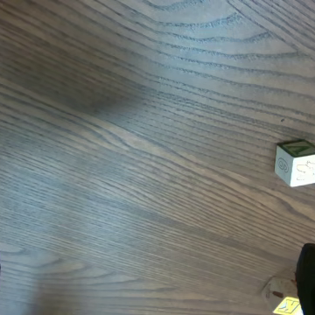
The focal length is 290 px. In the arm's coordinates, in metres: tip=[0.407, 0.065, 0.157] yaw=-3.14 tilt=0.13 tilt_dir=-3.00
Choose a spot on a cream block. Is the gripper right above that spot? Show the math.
Cream block: pixel (299, 164)
Where the gripper would land: (119, 116)
Gap right in the picture ≈ 0.154 m
Gap up in the picture ≈ -0.037 m
Picture right, in the arm's axes = (cos(yaw), sin(yaw)) = (cos(-3.14), sin(-3.14)) = (-1.000, -0.002)
Picture up, in the arm's axes = (-sin(yaw), cos(yaw)) = (0.002, -1.000)
Move = gap right · picture right + gap up · picture up = 0.154 · (-1.000, -0.002) + (-0.037) · (0.002, -1.000) = (-0.154, 0.037) m
New position = tip + move = (0.407, 0.065) + (-0.154, 0.037) = (0.253, 0.102) m
Length of the move = √((-0.154)² + 0.037²) = 0.158 m
Lined up (within 0.02 m)? 0.158 ≥ 0.02, so no
